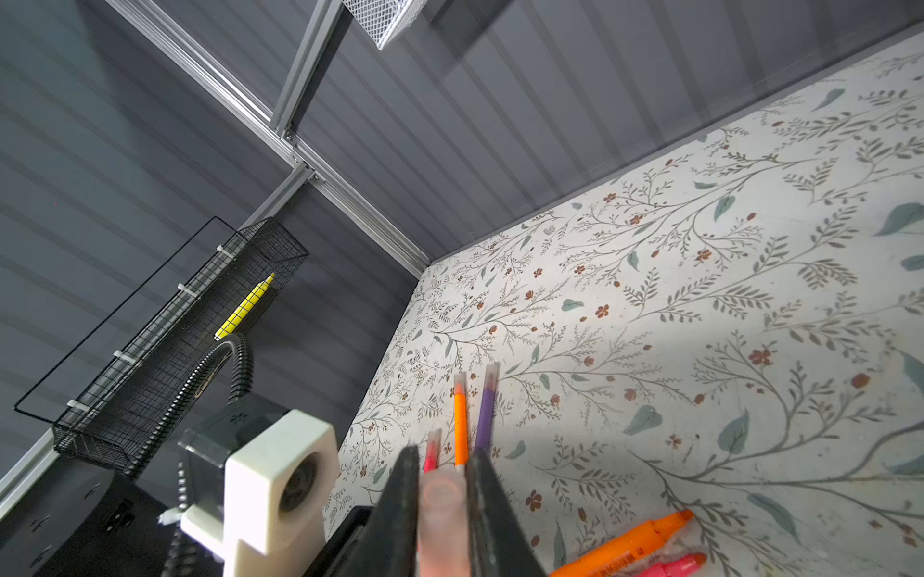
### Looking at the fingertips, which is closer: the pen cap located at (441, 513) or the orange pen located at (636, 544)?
the pen cap

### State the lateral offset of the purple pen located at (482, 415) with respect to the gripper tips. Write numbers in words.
five centimetres right

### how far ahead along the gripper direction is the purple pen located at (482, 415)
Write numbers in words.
twenty-two centimetres

